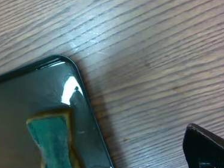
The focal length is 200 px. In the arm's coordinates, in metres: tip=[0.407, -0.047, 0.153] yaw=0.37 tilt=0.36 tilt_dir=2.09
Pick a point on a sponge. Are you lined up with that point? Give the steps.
Sponge: pixel (55, 137)
Spot straight below the gripper: (96, 80)
Error right in the image ≈ -0.047 m
Error up in the image ≈ -0.066 m
Image right, in the arm's axes = (cos(yaw), sin(yaw)) = (cos(0.37), sin(0.37)) = (0.932, 0.362)
Image up, in the arm's axes = (-sin(yaw), cos(yaw)) = (-0.362, 0.932)
Move = error right × image right + error up × image up = -0.047 × (0.932, 0.362) + (-0.066) × (-0.362, 0.932) = (-0.020, -0.079) m
Target = tip + move = (0.407, -0.047) + (-0.020, -0.079) = (0.387, -0.126) m
Length of the move = √((-0.020)² + (-0.079)²) = 0.081 m
Lined up (within 0.02 m)? 0.081 ≥ 0.02, so no
